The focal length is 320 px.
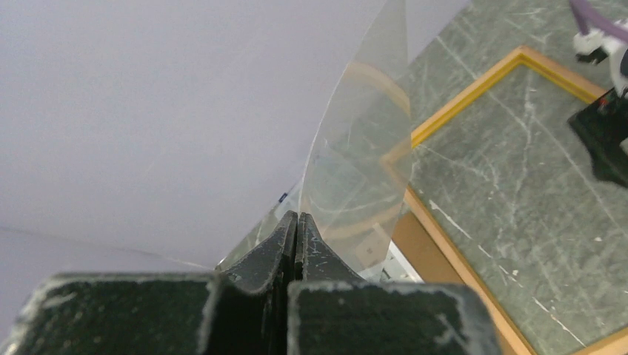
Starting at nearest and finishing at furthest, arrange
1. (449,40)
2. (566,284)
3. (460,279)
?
(566,284) < (460,279) < (449,40)

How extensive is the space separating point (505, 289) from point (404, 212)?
20.2cm

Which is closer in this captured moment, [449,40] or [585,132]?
[585,132]

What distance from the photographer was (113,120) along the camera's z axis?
0.521m

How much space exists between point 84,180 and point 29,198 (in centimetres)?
8.6

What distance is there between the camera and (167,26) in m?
0.472

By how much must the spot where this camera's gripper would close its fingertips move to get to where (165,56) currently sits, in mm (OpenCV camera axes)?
(-225, -210, 347)

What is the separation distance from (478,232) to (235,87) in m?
0.487

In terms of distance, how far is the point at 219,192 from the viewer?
71.5 centimetres

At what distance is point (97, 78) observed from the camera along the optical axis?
0.475m

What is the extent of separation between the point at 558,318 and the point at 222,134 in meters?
0.613

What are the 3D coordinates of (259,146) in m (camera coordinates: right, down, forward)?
(-0.115, -0.070, 0.686)

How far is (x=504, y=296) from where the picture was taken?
46.9cm

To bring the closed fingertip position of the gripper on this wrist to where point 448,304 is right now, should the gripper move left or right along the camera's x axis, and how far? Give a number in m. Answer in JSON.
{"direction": "right", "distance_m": 0.020}

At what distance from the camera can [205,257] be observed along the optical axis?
82.8 cm

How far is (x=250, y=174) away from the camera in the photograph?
72.3 cm

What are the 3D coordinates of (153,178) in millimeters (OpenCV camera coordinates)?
(-311, -2, 620)

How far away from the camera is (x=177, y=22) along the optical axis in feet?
1.557

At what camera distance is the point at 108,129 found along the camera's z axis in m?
0.527

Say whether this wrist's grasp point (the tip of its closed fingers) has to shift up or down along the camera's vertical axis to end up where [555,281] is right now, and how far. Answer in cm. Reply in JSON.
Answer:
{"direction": "down", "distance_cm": 12.5}

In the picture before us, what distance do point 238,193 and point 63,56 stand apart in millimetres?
404

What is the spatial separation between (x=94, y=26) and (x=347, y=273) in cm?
52.7

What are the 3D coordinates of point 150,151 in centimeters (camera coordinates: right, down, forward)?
(-29.8, -5.1, 58.3)

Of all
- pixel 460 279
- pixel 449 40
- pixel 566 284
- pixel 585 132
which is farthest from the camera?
pixel 449 40

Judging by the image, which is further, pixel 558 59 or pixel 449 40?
pixel 449 40

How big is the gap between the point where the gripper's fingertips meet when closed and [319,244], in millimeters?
49

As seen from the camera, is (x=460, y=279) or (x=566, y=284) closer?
(x=566, y=284)
